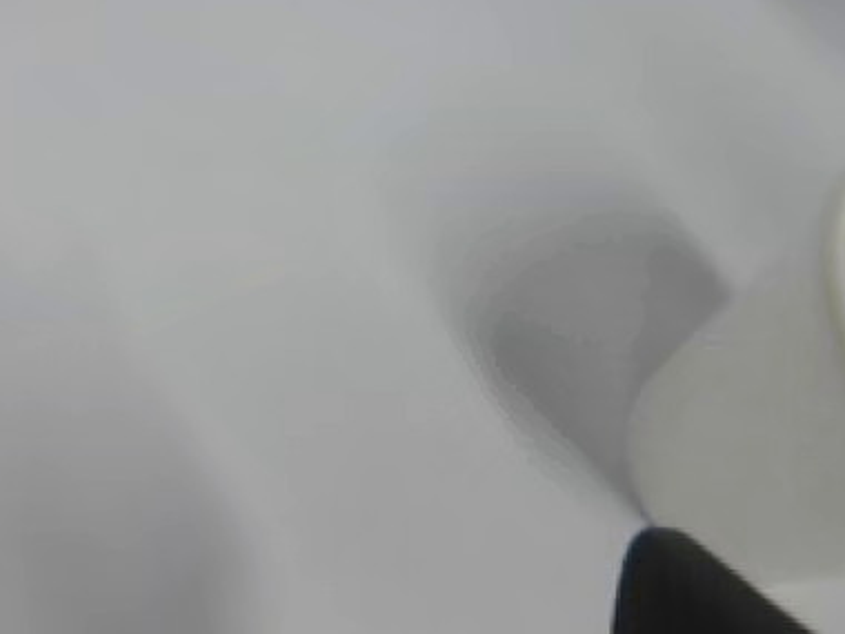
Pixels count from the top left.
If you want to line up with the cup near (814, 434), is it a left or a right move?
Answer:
Right, no doubt.
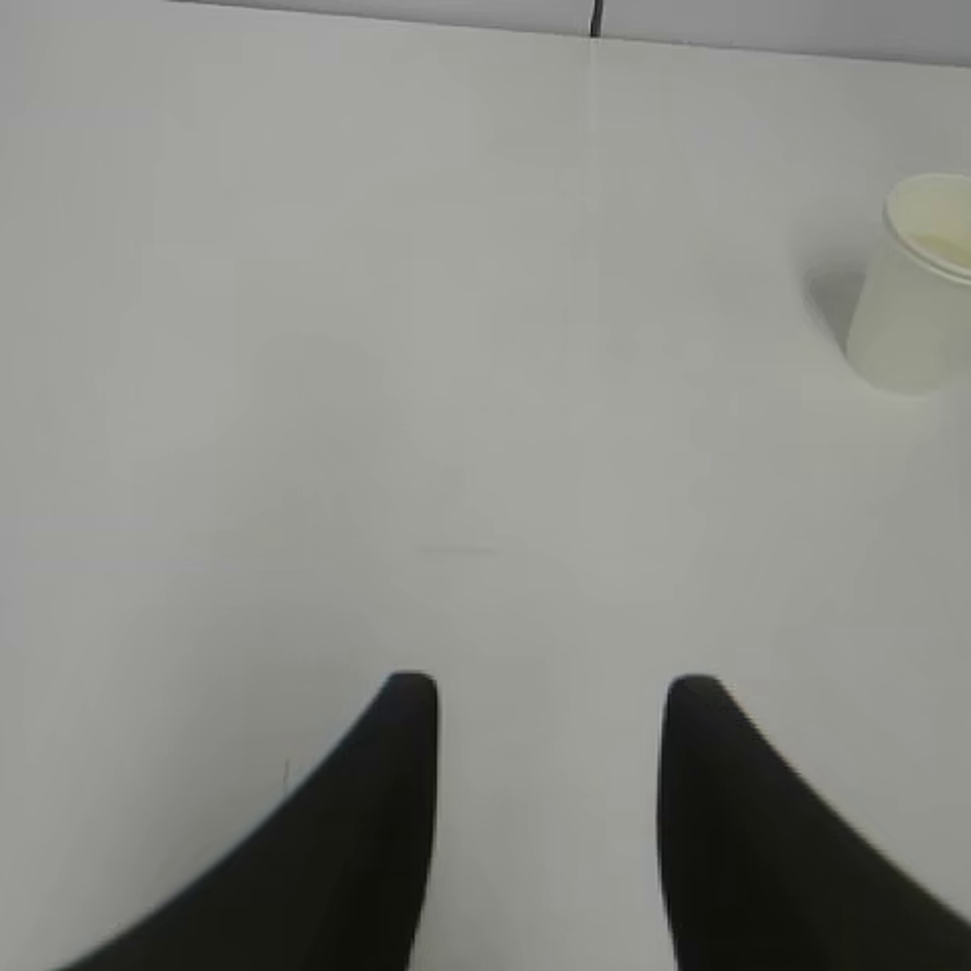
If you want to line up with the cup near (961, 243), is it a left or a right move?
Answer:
Right, no doubt.
